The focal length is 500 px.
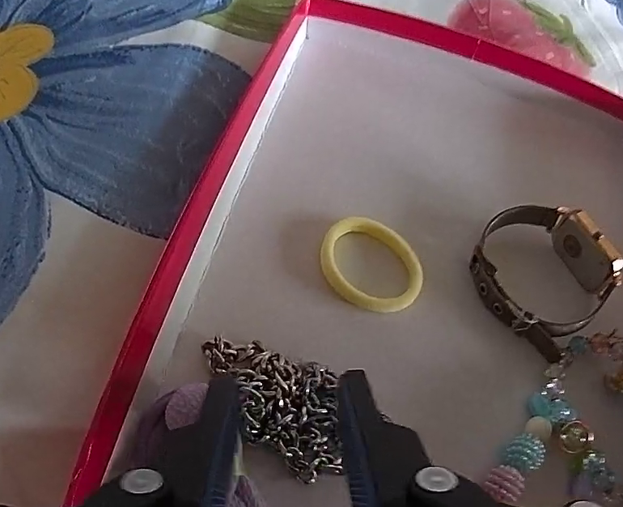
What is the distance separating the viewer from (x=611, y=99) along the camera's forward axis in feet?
0.82

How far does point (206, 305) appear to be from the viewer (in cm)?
16.7

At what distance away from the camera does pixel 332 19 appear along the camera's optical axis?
256 millimetres

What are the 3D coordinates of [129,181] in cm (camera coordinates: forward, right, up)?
(17.4, -6.6, 2.6)

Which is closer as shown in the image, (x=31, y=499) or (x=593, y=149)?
(x=31, y=499)

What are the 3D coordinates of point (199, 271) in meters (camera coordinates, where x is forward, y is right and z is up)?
(0.169, -0.038, -0.006)

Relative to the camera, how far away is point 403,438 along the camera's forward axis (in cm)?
9.0

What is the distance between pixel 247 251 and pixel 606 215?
0.18 m

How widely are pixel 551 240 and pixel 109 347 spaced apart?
0.18m

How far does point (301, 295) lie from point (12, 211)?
0.11 metres

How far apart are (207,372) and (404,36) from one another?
0.675 feet

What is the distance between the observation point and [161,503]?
0.07 metres

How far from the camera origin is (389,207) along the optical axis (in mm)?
203

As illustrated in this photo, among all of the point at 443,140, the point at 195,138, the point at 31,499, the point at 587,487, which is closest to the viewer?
the point at 31,499

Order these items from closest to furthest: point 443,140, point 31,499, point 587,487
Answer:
point 31,499
point 587,487
point 443,140

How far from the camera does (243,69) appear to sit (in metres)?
0.22

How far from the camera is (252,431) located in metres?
0.14

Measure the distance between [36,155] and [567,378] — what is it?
221 millimetres

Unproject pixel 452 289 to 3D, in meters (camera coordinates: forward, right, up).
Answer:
(0.186, 0.054, -0.014)

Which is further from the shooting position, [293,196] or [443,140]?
[443,140]

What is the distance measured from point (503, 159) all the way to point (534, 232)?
4.4 centimetres

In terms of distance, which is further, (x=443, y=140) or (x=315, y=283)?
(x=443, y=140)

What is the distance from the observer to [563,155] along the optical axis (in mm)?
240
